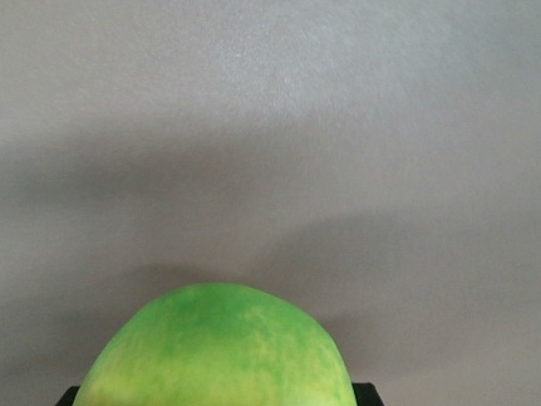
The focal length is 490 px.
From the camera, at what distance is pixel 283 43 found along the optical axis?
189 mm

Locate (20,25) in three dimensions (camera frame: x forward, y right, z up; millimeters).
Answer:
(182, -94, 67)

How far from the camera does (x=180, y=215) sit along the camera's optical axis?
0.651ft

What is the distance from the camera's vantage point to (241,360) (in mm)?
119

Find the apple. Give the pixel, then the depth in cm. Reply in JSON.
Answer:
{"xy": [214, 401], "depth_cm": 11.0}

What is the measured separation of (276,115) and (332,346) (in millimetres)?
93

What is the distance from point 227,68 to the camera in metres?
0.189

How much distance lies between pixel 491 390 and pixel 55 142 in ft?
0.718

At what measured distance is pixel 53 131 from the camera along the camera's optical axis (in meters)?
0.189

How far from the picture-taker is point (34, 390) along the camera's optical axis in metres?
0.209

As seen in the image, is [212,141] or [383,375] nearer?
[212,141]

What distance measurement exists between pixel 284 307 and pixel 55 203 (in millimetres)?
109

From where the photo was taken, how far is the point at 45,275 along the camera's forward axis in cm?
20.0

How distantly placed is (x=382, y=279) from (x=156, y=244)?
0.318 feet

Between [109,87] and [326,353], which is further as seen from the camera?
[109,87]

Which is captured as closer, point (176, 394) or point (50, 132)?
point (176, 394)

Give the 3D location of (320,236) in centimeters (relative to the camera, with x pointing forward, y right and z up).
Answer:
(20.4, 2.1, -1.4)

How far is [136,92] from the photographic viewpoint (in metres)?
0.189
